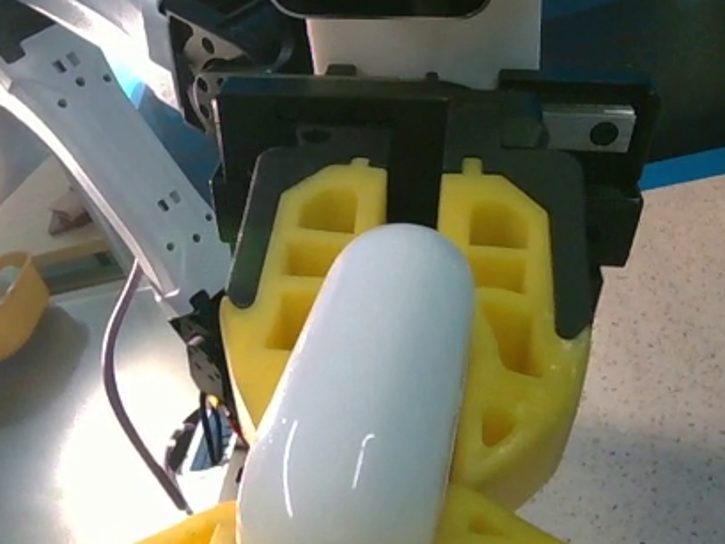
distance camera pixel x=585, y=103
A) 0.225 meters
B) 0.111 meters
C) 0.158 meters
C
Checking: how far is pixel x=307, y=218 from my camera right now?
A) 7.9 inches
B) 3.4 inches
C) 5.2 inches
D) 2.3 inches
C
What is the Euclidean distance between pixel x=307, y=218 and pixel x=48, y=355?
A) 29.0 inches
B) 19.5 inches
A
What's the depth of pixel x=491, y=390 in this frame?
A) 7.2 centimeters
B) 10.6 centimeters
B
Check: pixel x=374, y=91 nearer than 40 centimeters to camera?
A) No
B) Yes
B
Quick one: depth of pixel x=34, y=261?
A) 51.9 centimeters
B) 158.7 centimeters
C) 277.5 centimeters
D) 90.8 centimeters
D
